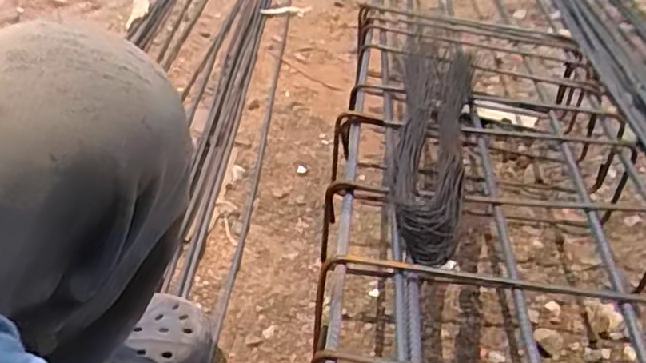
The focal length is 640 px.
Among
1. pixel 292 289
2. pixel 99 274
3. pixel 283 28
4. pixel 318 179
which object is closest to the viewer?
pixel 99 274

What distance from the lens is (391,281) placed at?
81.9 cm

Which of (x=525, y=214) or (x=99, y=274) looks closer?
(x=99, y=274)

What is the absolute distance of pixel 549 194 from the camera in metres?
0.935

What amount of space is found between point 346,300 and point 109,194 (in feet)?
1.710

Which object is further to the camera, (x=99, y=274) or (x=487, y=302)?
(x=487, y=302)

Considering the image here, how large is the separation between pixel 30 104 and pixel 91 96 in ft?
0.085

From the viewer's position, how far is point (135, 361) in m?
0.626

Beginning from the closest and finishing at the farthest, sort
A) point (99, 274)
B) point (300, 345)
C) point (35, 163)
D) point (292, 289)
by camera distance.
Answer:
point (35, 163), point (99, 274), point (300, 345), point (292, 289)

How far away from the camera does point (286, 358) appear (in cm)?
70.7

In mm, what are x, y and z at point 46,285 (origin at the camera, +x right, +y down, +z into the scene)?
(-147, 55, 341)

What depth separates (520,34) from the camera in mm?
1067

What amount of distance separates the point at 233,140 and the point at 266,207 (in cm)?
19.8

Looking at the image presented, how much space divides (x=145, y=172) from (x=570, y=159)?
2.913ft

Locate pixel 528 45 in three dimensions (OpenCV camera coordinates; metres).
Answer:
(0.337, -0.223, 1.051)

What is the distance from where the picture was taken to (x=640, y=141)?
115.3 cm

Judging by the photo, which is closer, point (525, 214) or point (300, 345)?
point (300, 345)

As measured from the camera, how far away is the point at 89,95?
29.3cm

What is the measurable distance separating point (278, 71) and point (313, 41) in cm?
25.1

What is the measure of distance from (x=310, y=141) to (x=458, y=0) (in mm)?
1049

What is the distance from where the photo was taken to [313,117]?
1167 millimetres

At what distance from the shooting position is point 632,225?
0.960 m

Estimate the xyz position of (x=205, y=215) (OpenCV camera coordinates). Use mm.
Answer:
(-165, 48, 902)
